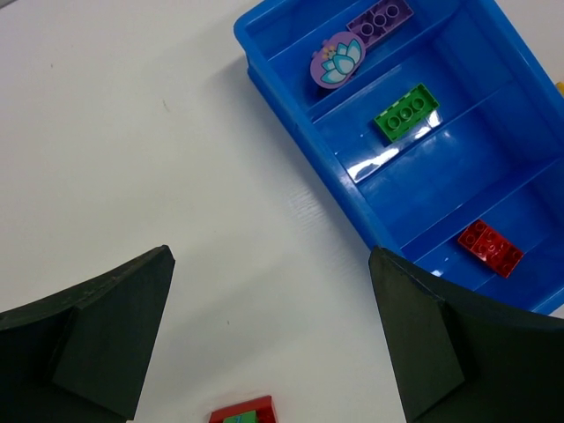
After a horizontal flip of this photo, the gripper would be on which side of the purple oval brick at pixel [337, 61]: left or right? Right
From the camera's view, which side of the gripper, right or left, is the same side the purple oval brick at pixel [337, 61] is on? Right
